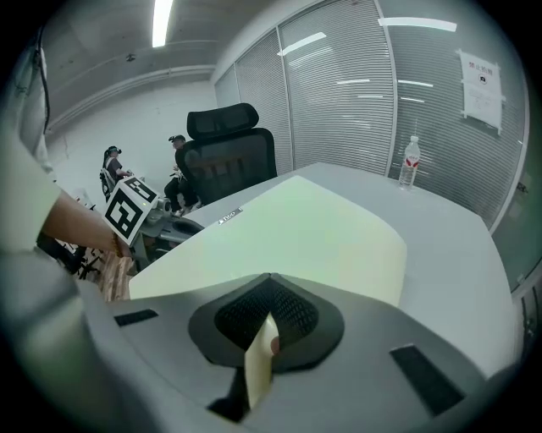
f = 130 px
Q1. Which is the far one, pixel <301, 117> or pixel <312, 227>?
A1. pixel <301, 117>

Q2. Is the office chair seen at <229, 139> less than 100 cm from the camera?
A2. yes

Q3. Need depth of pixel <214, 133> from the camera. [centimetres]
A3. 50.6 cm

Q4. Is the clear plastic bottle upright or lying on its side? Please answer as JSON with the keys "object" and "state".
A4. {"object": "clear plastic bottle", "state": "upright"}

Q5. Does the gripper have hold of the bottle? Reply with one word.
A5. No

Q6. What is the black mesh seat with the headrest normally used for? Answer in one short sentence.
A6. It is used for sitting on, usually while working at a desk.

